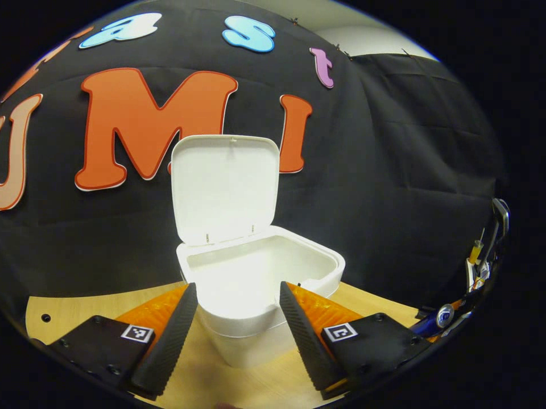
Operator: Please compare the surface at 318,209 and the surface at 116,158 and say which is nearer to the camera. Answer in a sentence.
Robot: Looking at the surface at 318,209 and the surface at 116,158, what sits nearer the lens is the surface at 116,158.
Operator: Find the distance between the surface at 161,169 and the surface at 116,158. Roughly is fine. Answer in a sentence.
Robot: The direct distance between the surface at 161,169 and the surface at 116,158 works out to 11 cm.
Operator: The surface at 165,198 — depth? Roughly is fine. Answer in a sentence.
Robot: The camera is separated from the surface at 165,198 by 37 cm.
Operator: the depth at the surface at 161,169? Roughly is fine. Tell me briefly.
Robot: The surface at 161,169 sits 34 cm from the camera.
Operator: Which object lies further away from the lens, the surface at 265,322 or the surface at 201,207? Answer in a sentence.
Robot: From the camera's viewpoint, the farther of the surface at 265,322 and the surface at 201,207 is the surface at 201,207.
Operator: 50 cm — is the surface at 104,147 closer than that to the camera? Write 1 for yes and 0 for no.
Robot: 1
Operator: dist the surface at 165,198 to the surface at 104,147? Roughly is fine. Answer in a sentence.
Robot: Taking depth into account, the surface at 165,198 and the surface at 104,147 are 20 cm apart.
